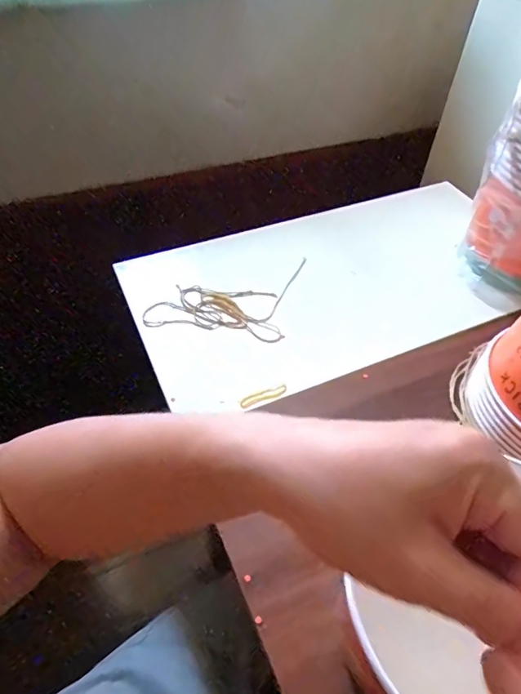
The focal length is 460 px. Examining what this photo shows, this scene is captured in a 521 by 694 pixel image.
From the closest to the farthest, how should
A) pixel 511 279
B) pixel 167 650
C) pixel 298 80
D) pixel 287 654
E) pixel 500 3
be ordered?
pixel 287 654
pixel 167 650
pixel 511 279
pixel 500 3
pixel 298 80

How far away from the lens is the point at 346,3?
812 mm

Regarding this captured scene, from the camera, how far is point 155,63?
648mm

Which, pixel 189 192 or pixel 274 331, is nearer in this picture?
pixel 274 331

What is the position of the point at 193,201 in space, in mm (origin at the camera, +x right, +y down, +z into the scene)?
(-123, -267, 833)

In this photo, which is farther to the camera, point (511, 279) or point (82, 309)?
point (511, 279)

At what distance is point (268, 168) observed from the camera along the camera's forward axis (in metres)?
0.929

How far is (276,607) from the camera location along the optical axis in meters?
0.352

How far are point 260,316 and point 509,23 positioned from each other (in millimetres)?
671

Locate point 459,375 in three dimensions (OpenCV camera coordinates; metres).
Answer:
(0.222, 0.032, 0.509)

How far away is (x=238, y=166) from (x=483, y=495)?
843 mm

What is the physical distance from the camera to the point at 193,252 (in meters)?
0.651

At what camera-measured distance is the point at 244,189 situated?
36.05 inches

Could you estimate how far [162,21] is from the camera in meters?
0.629

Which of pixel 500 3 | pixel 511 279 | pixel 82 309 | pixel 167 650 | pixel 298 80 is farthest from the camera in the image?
pixel 298 80

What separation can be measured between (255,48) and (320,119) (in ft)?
0.701

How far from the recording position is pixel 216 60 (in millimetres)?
749

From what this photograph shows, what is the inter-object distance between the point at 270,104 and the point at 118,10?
0.386 metres

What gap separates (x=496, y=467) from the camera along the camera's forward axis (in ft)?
0.528

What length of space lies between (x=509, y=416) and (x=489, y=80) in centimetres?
69.2

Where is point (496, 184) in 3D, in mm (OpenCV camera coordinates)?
(274, -189, 527)

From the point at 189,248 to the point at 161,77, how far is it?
0.266 meters
